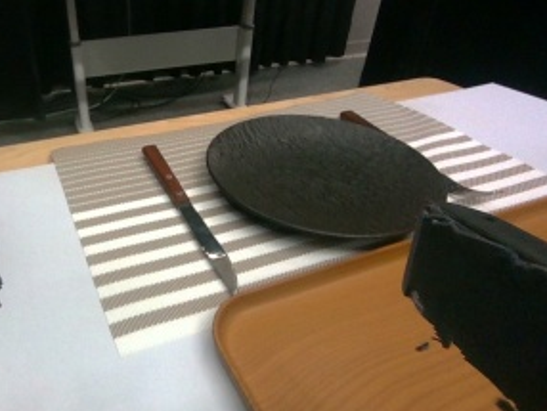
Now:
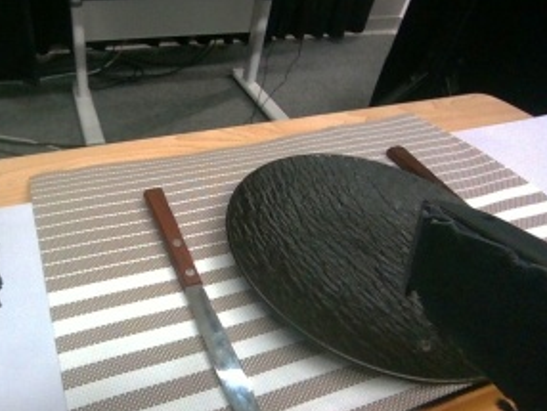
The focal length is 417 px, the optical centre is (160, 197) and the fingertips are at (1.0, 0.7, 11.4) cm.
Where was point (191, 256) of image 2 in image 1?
[181, 185]
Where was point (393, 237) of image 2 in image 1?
[338, 166]
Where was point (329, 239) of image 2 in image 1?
[288, 170]
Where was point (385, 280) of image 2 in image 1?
[332, 191]
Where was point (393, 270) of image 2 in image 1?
[338, 185]
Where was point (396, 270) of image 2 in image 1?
[340, 185]
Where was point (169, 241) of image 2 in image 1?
[163, 176]
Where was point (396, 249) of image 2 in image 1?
[341, 173]
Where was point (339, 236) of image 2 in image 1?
[296, 167]
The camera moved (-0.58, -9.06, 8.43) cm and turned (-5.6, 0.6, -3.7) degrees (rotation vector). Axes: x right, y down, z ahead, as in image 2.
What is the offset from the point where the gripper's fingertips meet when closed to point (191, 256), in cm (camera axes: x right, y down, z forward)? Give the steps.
Match in image 1: (181, 185)
Lens distortion: small
With the camera's turn undone = (181, 185) rotated by (5.6, -0.6, 3.7) degrees = (179, 145)
Disparity in y = 145 - 256 = -111 px
Pixels from centre = 145 - 197 = -52 px
Depth = (focal length · move down - pixels from centre · move ahead) / disparity = (417 · (-9.06) - (-52) · 8.43) / (-111) = (-3778.02 - (-438.36)) / (-111) = -3339.66 / (-111) = 30.1 cm
Right of the camera = (x - centre x) · depth / focal length = (191 - 160) · 30.1 / 417 = 2.2 cm
Down from the camera = (y - centre y) · depth / focal length = (256 - 197) · 30.1 / 417 = 4.3 cm
Offset = (right, down, depth) - fingertips = (2.2, 4.3, 30.1) - (1.0, 0.7, 11.4) = (1.2, 3.6, 18.7) cm
If I closed now, would that point be between the fingertips? no
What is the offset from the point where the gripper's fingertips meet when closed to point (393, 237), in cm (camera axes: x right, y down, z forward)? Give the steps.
Match in image 1: (338, 166)
Lens distortion: small
With the camera's turn undone = (338, 166) rotated by (5.6, -0.6, 3.7) degrees = (338, 136)
Disparity in y = 136 - 237 = -101 px
Pixels from centre = 136 - 197 = -61 px
Depth = (focal length · move down - pixels from centre · move ahead) / disparity = (417 · (-9.06) - (-61) · 8.43) / (-101) = (-3778.02 - (-514.23)) / (-101) = -3263.79 / (-101) = 32.3 cm
Right of the camera = (x - centre x) · depth / focal length = (393 - 160) · 32.3 / 417 = 18.0 cm
Down from the camera = (y - centre y) · depth / focal length = (237 - 197) · 32.3 / 417 = 3.1 cm
Offset = (right, down, depth) - fingertips = (18.0, 3.1, 32.3) - (1.0, 0.7, 11.4) = (17.0, 2.4, 20.9) cm
If I closed now, would that point be between the fingertips? no
